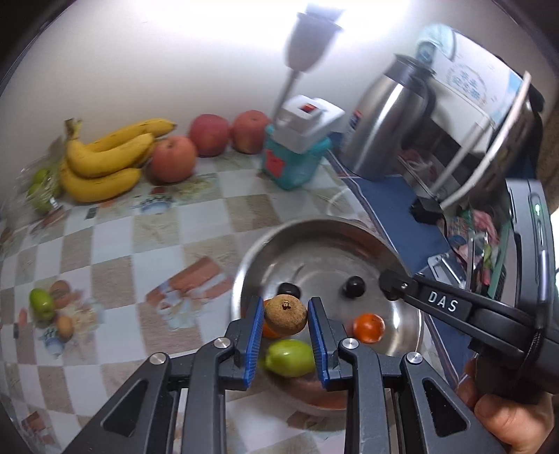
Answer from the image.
How much distance separates the camera from the teal box near (293, 164)? Round it.
Answer:
Along the camera's viewing axis, the teal box near (293, 164) is 28 cm out.
Pick the farther one: point (187, 261) or the small brown round fruit near (285, 313).
Answer:
Comparing point (187, 261) with the small brown round fruit near (285, 313), the object at greater depth is point (187, 261).
distance from camera to the steel bowl near (402, 265)? Round it.
Answer:
The steel bowl near (402, 265) lies at roughly 26 cm from the camera.
what is distance between the small brown round fruit near (285, 313) and the steel bowl near (402, 265)
Round it.
Answer:
The 3D distance between the small brown round fruit near (285, 313) and the steel bowl near (402, 265) comes to 21 cm.
For point (247, 356) and point (112, 166), whose distance to the camera is larger?
Answer:
Seen from the camera, of point (247, 356) and point (112, 166) the further one is point (112, 166).
delta depth point (203, 319) vs point (252, 342)? Round it.
Answer:
Compared with point (252, 342), point (203, 319) is farther from the lens by 12 cm.
Report the depth value at point (387, 178). Round it.
Answer:
The camera sees point (387, 178) at a depth of 43 cm.
